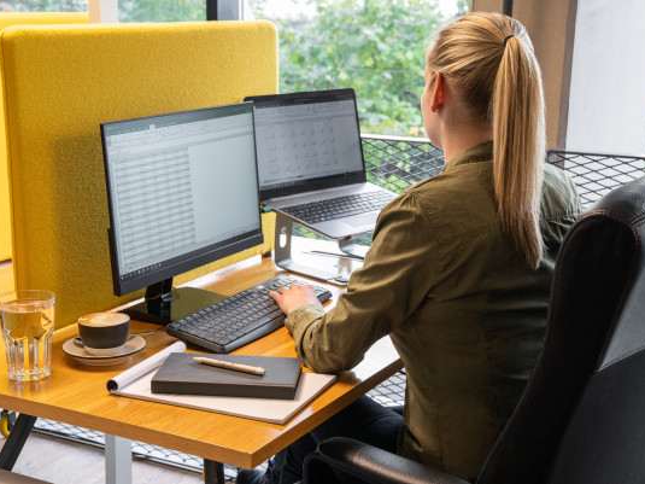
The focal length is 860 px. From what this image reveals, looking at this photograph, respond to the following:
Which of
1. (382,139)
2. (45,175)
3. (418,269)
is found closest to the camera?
(418,269)

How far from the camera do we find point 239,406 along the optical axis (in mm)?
1139

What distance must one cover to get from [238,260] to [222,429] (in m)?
0.83

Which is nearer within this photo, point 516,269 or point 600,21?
point 516,269

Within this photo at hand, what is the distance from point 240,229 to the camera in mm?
1637

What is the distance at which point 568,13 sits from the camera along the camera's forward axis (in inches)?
82.7

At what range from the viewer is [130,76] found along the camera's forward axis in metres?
1.52

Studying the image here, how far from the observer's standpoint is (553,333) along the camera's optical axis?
34.5 inches

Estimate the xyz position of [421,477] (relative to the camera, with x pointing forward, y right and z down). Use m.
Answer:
(1.06, 0.12, 0.29)

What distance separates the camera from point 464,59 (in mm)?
1211

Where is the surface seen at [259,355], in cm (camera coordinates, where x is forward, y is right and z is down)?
(132, -10, 17)

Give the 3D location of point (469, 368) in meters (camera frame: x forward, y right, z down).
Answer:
(1.16, 0.20, 0.17)

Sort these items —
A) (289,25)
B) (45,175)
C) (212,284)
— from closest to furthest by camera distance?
1. (45,175)
2. (212,284)
3. (289,25)

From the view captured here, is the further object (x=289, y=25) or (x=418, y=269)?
(x=289, y=25)

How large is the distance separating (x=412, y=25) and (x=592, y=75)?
3.04 metres

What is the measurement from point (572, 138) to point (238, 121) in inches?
39.8

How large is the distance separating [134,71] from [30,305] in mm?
504

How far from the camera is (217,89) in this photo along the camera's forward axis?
1.77 meters

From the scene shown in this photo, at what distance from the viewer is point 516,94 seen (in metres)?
1.18

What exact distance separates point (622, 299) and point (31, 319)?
80 cm

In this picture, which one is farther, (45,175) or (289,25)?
(289,25)

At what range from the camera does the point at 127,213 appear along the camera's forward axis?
53.9 inches

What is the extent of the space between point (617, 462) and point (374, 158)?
119 cm
